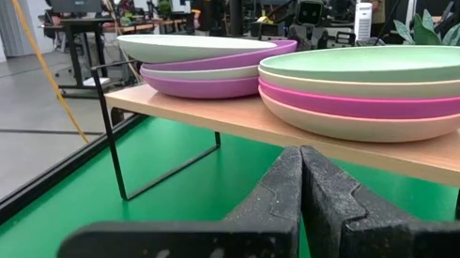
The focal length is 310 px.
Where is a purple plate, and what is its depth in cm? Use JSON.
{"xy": [244, 60], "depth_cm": 31.6}
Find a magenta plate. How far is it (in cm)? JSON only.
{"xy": [362, 108], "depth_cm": 20.0}
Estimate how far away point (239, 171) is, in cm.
48.7
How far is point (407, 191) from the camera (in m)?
0.415
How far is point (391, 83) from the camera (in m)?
0.190
